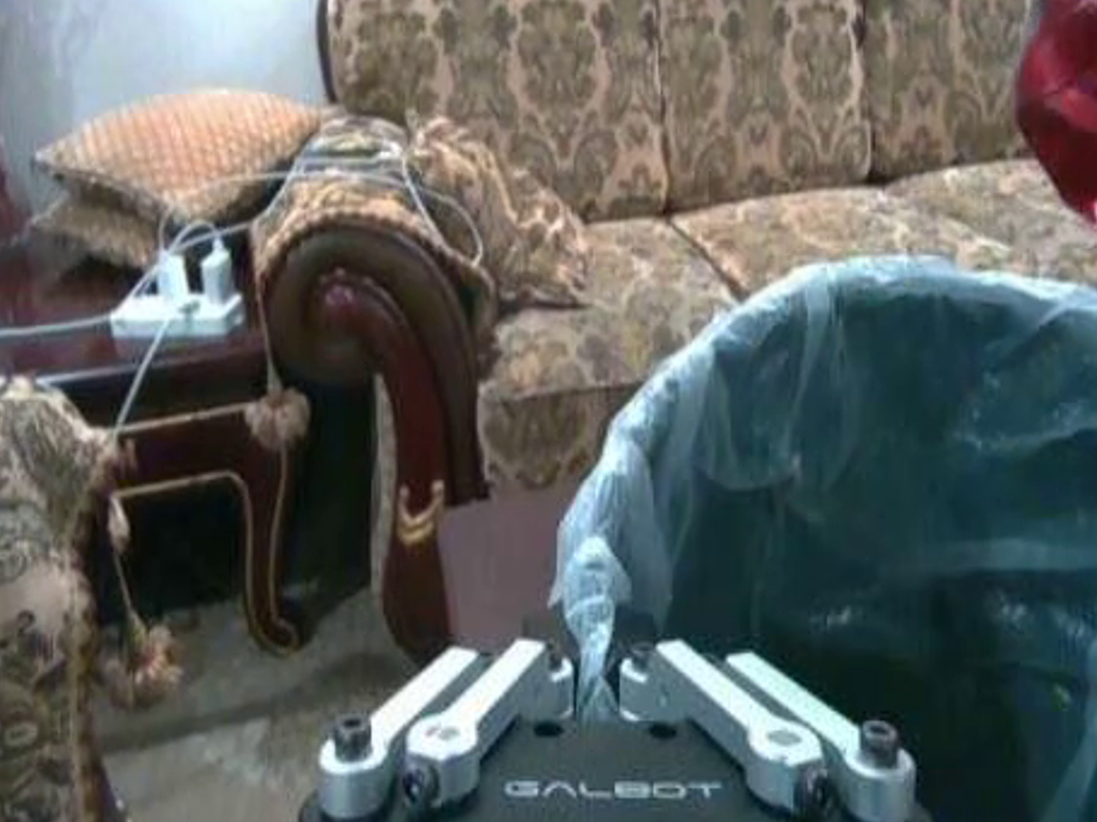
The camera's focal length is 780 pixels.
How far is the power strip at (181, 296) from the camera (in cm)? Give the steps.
Real span ≈ 21.2 cm
Endpoints: (115, 309), (236, 287)
Span in pixels = sqrt((236 - 115)^2 + (309 - 287)^2) = 123 px
Depth = focal length * real span / span in pixels = 780 * 21.2 / 123 = 134.4 cm
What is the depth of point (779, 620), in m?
0.263
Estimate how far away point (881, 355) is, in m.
0.248
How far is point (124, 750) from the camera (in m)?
1.359
